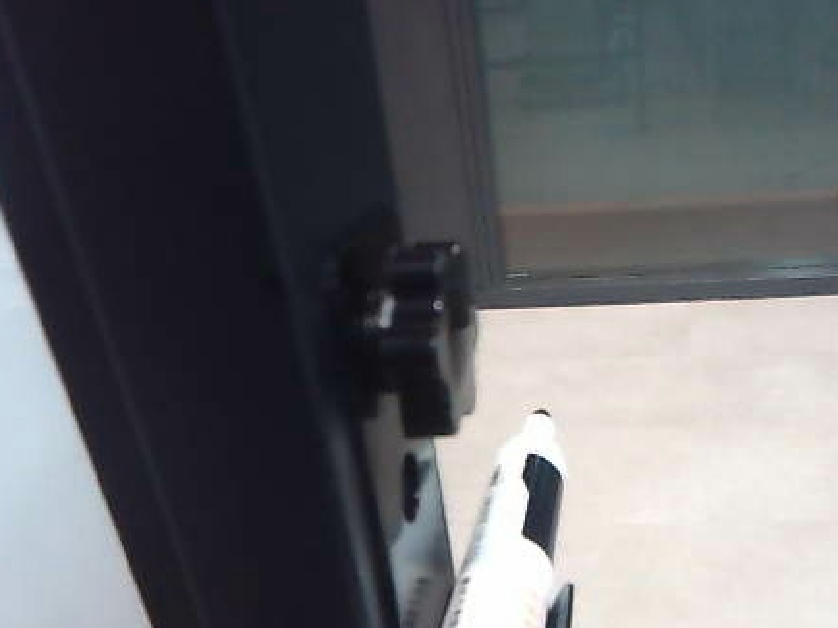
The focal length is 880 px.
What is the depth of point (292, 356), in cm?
8.5
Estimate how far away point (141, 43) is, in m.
0.071
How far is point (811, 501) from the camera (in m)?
1.482
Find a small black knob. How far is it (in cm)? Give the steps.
Location: (423, 314)
Edges: (413, 246), (430, 433)
Span in pixels = √((430 - 413)² + (433 - 246)²) = 188 px
Actual span ≈ 2.1 cm
Distance = focal length · actual span / span in pixels = 880 · 2.1 / 188 = 9.8 cm
